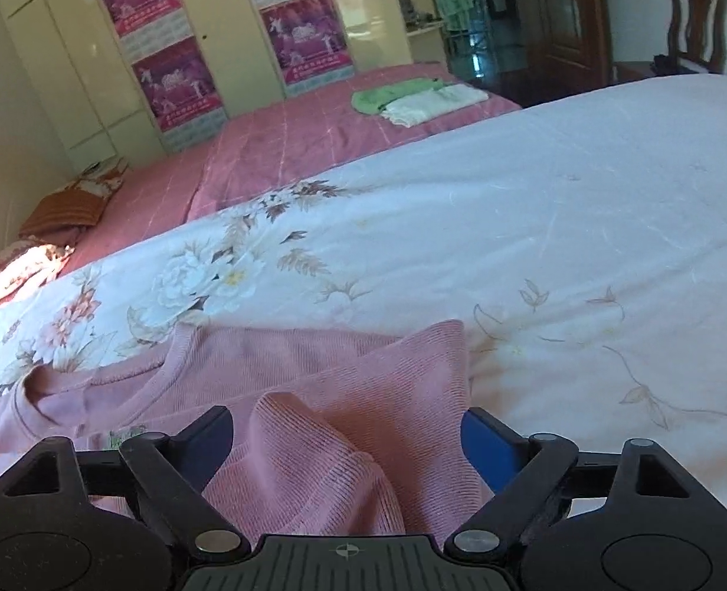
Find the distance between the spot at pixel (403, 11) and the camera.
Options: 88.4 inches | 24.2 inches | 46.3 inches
88.4 inches
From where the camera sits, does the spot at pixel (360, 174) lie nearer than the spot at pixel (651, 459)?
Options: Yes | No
No
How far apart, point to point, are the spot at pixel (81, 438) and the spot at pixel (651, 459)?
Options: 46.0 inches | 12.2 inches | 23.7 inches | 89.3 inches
12.2 inches
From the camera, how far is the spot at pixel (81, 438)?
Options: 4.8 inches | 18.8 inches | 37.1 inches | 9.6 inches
9.6 inches
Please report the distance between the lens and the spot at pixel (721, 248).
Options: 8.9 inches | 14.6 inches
8.9 inches
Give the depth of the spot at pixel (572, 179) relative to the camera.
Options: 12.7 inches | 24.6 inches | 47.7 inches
12.7 inches
